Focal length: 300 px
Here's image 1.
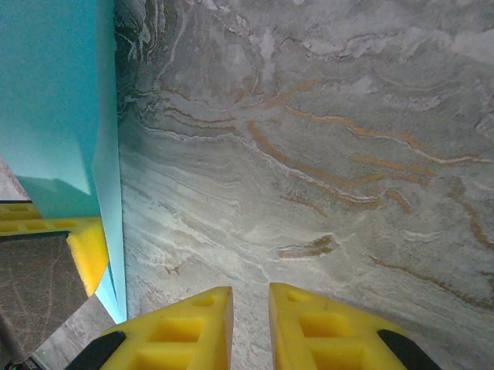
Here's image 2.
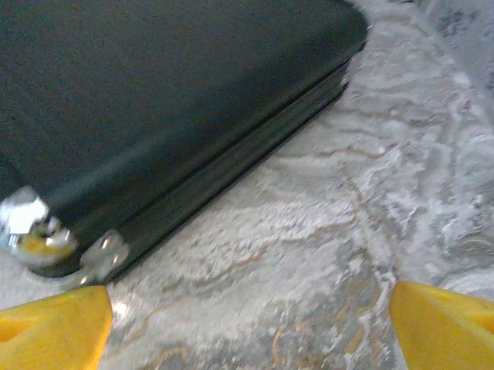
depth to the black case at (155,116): 10.8 centimeters.
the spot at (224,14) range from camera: 15.4 centimeters.
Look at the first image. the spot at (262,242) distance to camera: 11.8 centimeters.
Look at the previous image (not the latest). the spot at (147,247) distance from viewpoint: 16.7 centimeters.
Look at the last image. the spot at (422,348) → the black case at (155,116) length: 10.9 centimeters.
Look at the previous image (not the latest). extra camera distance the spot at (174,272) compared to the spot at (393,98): 7.5 centimeters.
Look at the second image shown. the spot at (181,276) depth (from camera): 14.1 centimeters.
